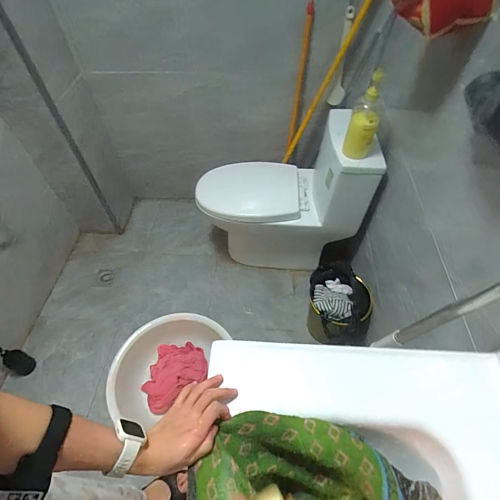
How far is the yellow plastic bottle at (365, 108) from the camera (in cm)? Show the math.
Endpoints: (379, 68), (353, 159)
Physical size ≈ 29.8 cm
Size in the image = √((379 − 353)² + (159 − 68)²) = 95 px
Focal length ≈ 320 px
Distance = focal length × physical size ÷ size in the image = 320 × 29.8 ÷ 95 = 100.4 cm
